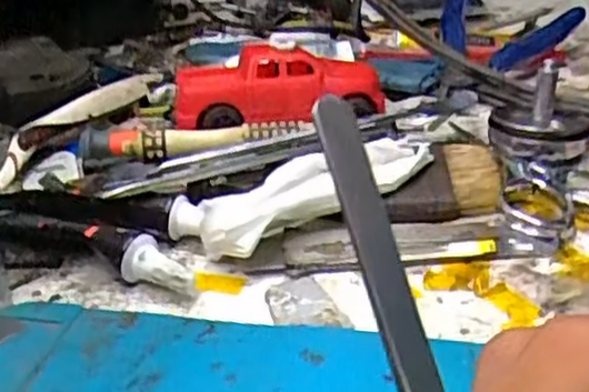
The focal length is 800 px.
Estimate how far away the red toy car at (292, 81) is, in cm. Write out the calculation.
Edges: (174, 91), (377, 74)
Real size ≈ 9.2 cm
Apparent size = √((377 − 174)² + (91 − 74)²) = 204 px
Depth = focal length × real size ÷ apparent size = 800 × 9.2 ÷ 204 = 36.1 cm
